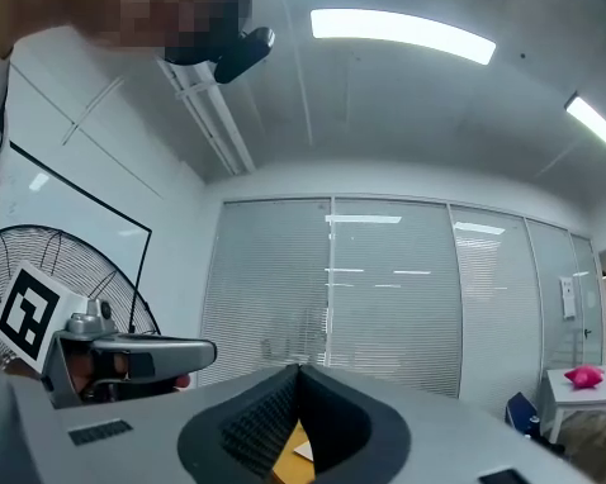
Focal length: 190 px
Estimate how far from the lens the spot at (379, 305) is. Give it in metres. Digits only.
1.41
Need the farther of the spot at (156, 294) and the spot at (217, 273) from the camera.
spot at (217, 273)
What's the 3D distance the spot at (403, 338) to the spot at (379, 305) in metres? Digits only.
0.33
